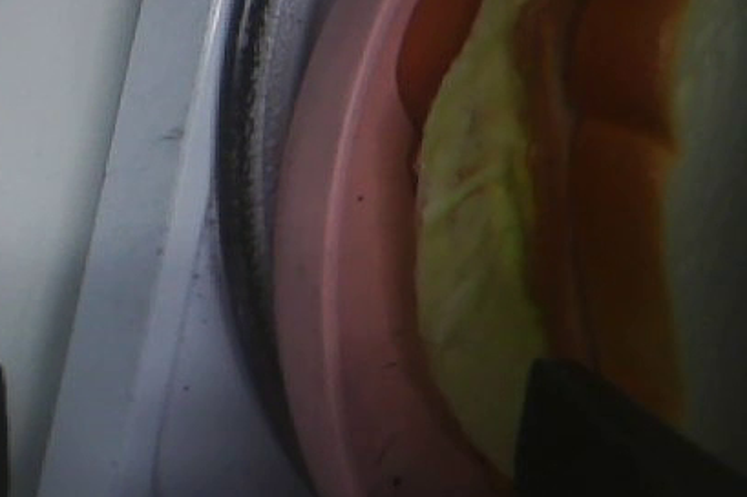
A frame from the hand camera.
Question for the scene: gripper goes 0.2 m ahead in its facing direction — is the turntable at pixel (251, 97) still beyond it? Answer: no
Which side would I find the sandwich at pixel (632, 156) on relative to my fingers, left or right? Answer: right
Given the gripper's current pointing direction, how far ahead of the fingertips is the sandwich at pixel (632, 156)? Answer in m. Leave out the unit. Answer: 0.077
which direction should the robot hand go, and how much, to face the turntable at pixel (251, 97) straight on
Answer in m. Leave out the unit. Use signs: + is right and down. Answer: -0.001, -0.026
